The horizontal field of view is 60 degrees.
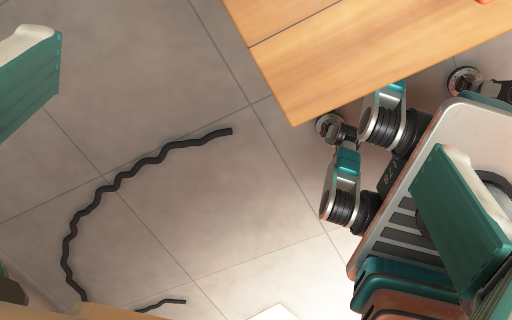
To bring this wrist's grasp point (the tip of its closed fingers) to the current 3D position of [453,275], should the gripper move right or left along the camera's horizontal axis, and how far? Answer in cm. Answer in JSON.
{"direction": "right", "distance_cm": 6.6}

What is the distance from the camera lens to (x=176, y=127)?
1450 millimetres

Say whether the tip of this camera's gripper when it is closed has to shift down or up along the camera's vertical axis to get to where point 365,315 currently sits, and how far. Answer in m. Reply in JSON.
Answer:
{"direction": "down", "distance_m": 0.327}

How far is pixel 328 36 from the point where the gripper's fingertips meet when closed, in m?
0.28

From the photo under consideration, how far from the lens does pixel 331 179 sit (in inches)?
40.56

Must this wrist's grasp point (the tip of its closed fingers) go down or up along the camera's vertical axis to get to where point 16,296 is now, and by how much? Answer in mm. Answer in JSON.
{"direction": "down", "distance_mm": 34}

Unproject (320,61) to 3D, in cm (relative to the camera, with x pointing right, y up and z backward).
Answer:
(6.3, 9.6, -43.3)

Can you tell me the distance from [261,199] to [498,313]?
1506 millimetres

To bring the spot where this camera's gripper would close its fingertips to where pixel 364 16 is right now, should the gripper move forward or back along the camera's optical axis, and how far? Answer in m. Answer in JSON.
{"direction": "forward", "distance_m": 0.237}

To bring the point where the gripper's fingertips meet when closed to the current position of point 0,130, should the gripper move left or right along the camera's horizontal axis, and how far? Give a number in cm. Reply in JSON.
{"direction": "left", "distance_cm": 7.4}

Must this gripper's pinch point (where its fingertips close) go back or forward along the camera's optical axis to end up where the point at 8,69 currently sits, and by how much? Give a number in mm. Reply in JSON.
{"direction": "back", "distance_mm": 46}

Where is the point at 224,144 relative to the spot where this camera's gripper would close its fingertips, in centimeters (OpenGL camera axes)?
(-10.3, 3.5, -130.8)

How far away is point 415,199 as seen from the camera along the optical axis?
0.585 ft

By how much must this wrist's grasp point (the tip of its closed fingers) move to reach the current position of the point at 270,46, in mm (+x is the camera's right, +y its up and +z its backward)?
(16, 93, -254)

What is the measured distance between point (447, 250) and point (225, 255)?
1.66m

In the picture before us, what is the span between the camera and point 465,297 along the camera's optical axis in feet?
0.45

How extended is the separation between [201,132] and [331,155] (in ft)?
1.45

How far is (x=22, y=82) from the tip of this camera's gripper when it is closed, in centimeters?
7.9

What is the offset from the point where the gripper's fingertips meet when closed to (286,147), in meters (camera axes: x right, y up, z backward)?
(0.104, 0.025, -1.308)

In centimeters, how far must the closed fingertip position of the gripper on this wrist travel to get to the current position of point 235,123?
127.0
